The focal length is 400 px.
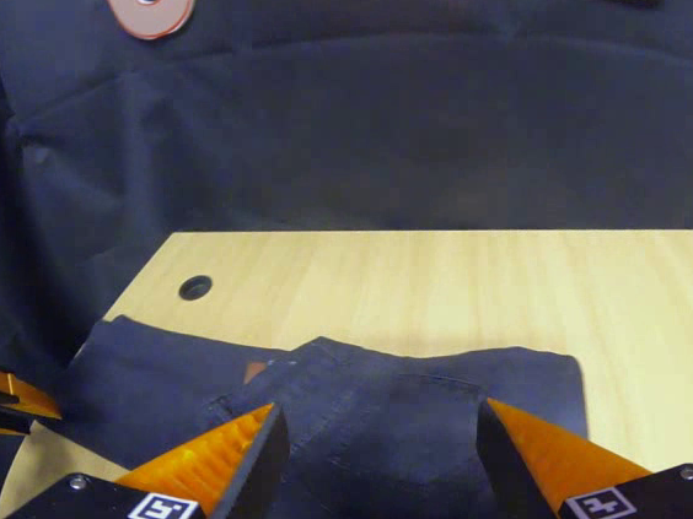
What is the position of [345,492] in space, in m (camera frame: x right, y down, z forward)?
(-0.004, 0.200, 0.250)

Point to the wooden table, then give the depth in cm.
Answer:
(665, 335), 31.3 cm

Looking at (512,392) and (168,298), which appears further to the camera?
(168,298)

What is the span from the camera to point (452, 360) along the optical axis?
1.002ft

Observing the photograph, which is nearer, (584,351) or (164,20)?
(584,351)

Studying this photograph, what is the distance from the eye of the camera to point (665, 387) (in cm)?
26.8

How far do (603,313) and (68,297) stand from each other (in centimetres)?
113.5

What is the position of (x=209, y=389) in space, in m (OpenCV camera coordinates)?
(-0.146, 0.156, 0.379)

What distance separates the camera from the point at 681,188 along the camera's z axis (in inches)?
14.85

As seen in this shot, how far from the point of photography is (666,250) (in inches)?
15.83

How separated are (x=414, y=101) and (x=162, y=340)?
45.5cm

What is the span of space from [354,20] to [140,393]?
0.53m

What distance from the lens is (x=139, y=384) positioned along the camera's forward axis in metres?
0.39

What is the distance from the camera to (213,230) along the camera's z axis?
2.264 ft

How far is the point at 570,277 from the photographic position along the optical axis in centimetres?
42.1

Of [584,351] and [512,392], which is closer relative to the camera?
[512,392]

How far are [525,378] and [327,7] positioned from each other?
18.34 inches

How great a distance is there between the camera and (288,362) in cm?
36.7
